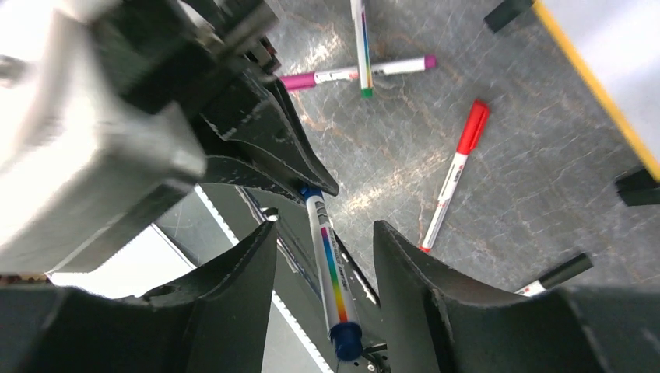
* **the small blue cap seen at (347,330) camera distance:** 104 millimeters
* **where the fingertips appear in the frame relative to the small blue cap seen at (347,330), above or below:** above
